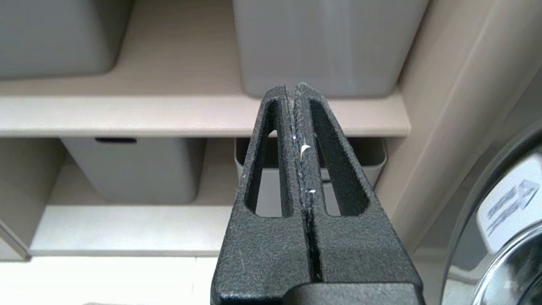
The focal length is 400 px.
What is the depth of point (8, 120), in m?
0.571
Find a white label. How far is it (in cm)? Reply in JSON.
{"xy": [515, 204], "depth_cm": 32.0}
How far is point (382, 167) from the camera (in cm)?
64.7
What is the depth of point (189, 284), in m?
0.840
